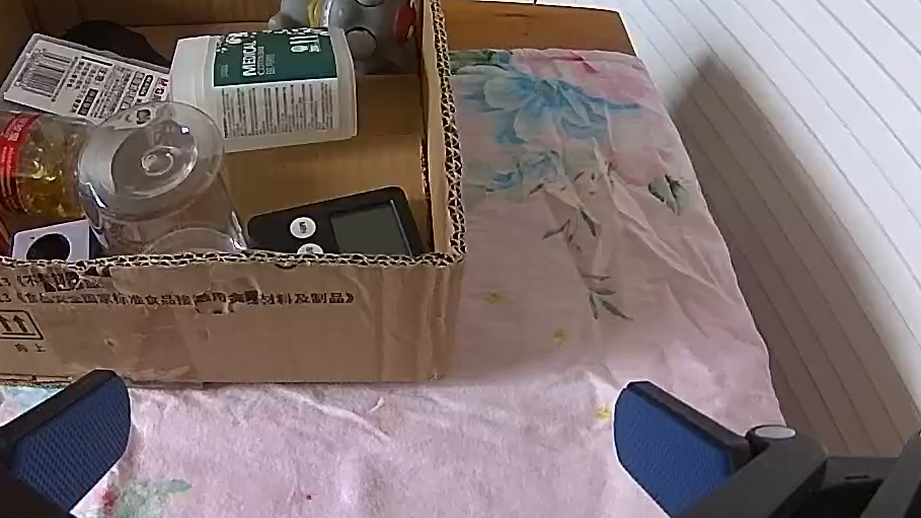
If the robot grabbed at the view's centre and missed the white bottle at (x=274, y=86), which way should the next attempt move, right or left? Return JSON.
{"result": "left"}
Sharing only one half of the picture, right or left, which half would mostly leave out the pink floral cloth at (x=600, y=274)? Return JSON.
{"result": "left"}
